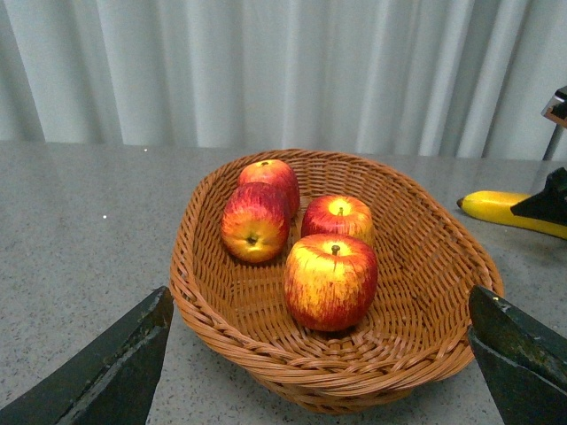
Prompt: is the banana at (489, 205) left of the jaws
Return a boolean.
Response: False

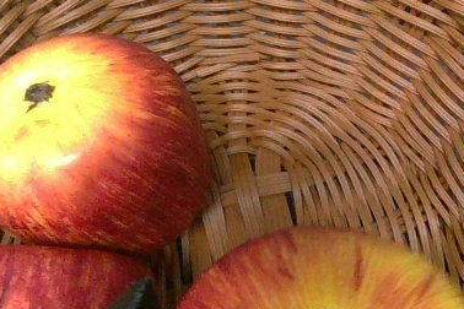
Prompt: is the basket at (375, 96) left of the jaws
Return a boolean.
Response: False

